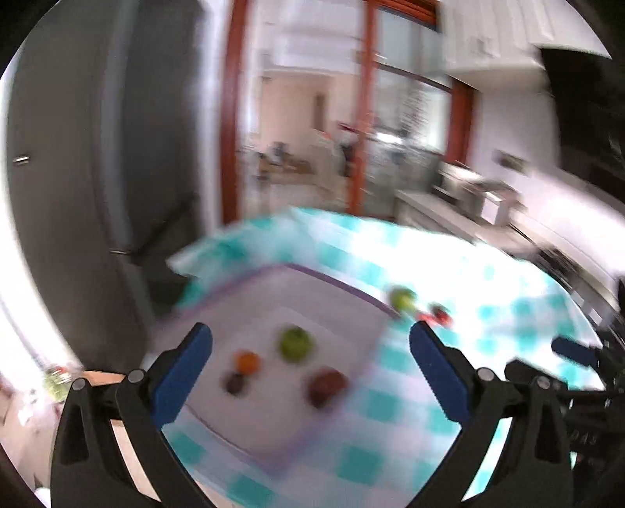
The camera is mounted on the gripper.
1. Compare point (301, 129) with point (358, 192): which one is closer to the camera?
point (358, 192)
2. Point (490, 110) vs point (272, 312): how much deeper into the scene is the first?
0.517m
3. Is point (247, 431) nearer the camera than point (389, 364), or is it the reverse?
point (247, 431)
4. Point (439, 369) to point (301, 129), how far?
5.408m
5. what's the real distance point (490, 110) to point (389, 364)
1.657m
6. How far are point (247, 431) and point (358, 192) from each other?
1.342m
